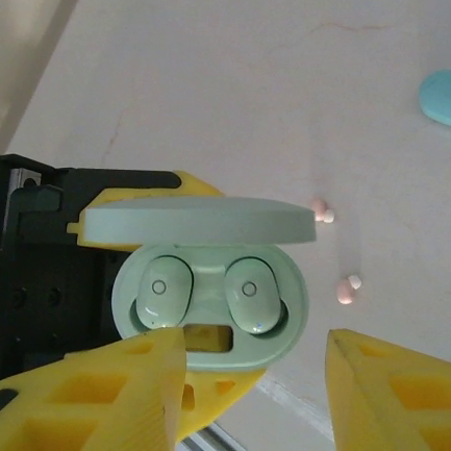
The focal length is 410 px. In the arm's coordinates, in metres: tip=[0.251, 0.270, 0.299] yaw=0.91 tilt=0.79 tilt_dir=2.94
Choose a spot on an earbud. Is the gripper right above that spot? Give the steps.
Earbud: pixel (165, 286)
Going straight down, the gripper lands at: (296, 336)
Error right in the image ≈ -0.032 m
Error up in the image ≈ 0.015 m
Image right, in the arm's axes = (cos(yaw), sin(yaw)) = (cos(0.91), sin(0.91)) = (0.614, 0.790)
Image up, in the arm's axes = (-sin(yaw), cos(yaw)) = (-0.790, 0.614)
Move = error right * image right + error up * image up = -0.032 * (0.614, 0.790) + 0.015 * (-0.790, 0.614) = (-0.031, -0.016) m
Target = tip + move = (0.251, 0.270) + (-0.031, -0.016) = (0.220, 0.254) m
Length of the move = sqrt((-0.031)^2 + (-0.016)^2) = 0.035 m
Lined up (within 0.02 m)? 0.035 >= 0.02, so no
